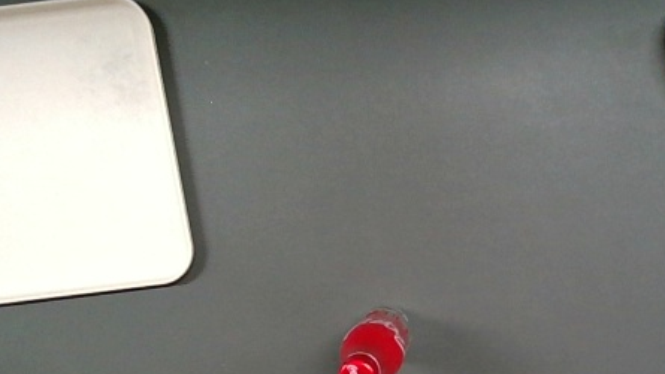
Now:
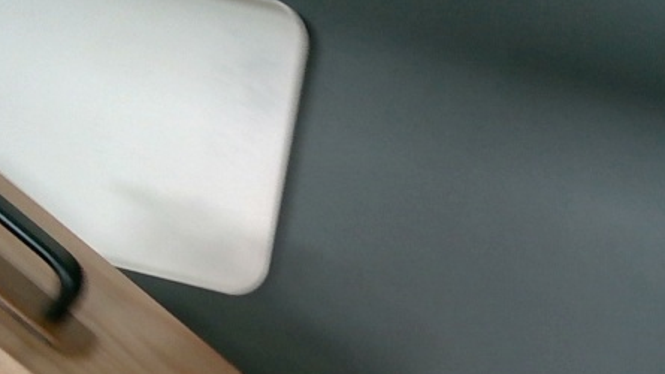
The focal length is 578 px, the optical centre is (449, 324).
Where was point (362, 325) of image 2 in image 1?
[299, 269]
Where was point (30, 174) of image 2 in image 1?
out of view
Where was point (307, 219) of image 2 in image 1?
[213, 189]
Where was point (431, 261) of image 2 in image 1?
[339, 186]
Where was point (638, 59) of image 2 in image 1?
out of view
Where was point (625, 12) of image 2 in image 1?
out of view
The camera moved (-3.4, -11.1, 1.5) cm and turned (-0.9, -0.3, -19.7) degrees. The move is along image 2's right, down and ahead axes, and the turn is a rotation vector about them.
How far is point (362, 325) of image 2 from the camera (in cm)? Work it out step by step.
In image 1: (299, 269)
Lens distortion: small
Without the rotation = (299, 269) rotated by (0.9, 0.3, 19.7) degrees = (331, 213)
Parallax in y = 213 - 325 = -112 px
Pixels from centre = 213 - 324 = -111 px
Depth = (focal length · move down - pixels from centre · move ahead) / parallax = (578 · (-11.1) - (-111) · 1.5) / (-112) = (-6415.8 - (-166.5)) / (-112) = -6249.3 / (-112) = 55.8 cm
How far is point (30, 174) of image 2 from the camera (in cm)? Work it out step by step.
In image 1: out of view, so can't triangulate
Depth by eye ≈ 55.0 cm
